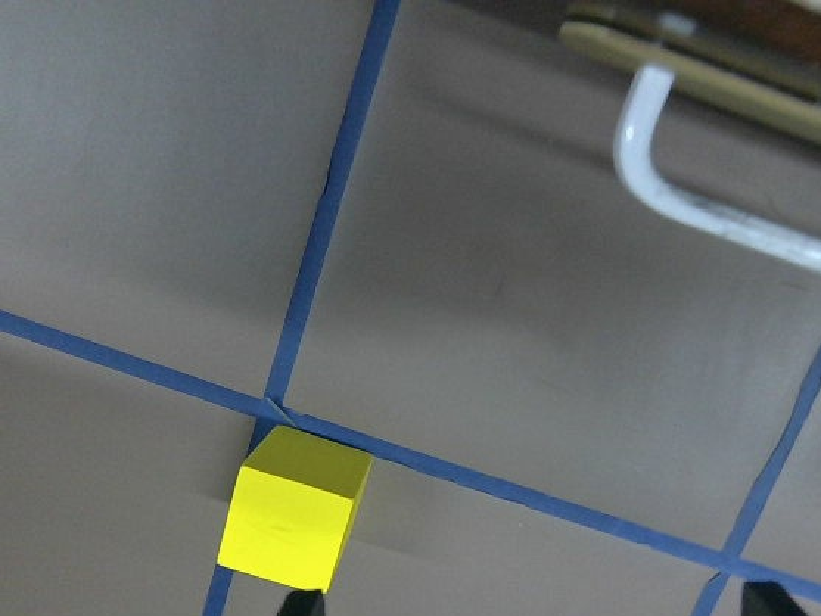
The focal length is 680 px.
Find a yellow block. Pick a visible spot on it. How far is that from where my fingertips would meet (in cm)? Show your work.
Where the fingertips would meet: pixel (528, 600), depth ≈ 16.0 cm
Yellow block: pixel (299, 485), depth ≈ 28.6 cm
Forward = object depth - fingertip depth = 28.6 - 16.0 = 12.6 cm
Right of the fingertips ≈ -8.7 cm
Down from the fingertips ≈ -0.2 cm
Total distance = √(forward² + right² + down²) = √(12.6² + (-8.7)² + (-0.2)²) = 15.3 cm
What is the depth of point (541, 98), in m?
0.292
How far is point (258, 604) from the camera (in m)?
0.350
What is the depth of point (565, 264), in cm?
30.7
